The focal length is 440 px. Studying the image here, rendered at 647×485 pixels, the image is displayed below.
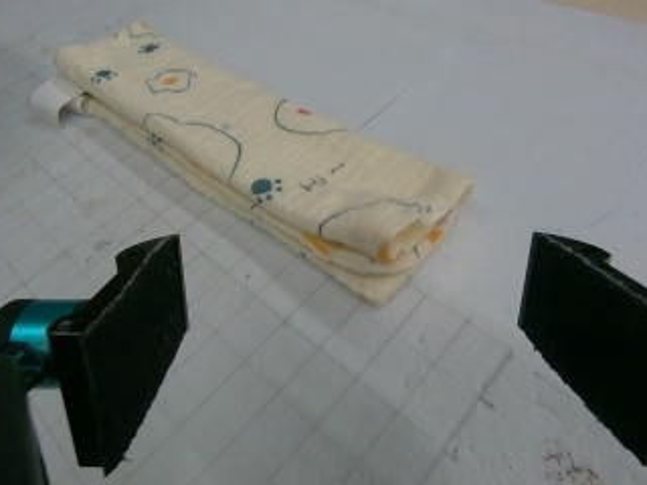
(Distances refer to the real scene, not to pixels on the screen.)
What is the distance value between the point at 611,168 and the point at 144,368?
0.773 feet

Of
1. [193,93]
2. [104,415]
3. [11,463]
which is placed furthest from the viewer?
[193,93]

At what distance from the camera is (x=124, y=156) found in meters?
0.27

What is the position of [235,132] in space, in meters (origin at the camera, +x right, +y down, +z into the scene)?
(-0.048, -0.060, 0.236)

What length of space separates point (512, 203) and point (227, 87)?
6.80 inches

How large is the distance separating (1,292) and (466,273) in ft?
0.73

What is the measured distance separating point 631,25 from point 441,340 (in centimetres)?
27.3

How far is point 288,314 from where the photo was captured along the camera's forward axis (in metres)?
0.19

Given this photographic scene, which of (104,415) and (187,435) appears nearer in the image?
(104,415)

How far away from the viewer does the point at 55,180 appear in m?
0.26

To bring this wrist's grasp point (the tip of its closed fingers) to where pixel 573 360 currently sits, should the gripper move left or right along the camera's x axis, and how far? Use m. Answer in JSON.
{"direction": "right", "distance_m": 0.044}

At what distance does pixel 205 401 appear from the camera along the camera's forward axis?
170mm

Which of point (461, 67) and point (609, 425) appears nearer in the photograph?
point (609, 425)

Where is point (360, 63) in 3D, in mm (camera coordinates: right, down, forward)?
(26, -123, 302)

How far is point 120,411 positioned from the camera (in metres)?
0.07

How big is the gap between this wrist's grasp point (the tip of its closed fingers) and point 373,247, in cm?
6.0

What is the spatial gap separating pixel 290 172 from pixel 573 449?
0.16 m

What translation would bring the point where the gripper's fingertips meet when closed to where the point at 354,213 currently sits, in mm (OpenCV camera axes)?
(8, -18, 66)

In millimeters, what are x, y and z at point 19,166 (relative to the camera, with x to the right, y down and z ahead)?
(-193, -48, 270)

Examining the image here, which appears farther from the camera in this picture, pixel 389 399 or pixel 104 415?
pixel 389 399

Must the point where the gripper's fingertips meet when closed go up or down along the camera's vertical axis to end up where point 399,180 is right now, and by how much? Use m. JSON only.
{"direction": "up", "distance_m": 0.035}

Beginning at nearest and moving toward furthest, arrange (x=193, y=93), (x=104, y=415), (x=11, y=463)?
(x=11, y=463) < (x=104, y=415) < (x=193, y=93)

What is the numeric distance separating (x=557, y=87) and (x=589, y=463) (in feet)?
0.69

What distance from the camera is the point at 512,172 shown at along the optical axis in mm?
228

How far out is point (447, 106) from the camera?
26.5 centimetres

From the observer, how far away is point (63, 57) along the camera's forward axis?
288mm

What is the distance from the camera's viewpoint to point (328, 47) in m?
0.32
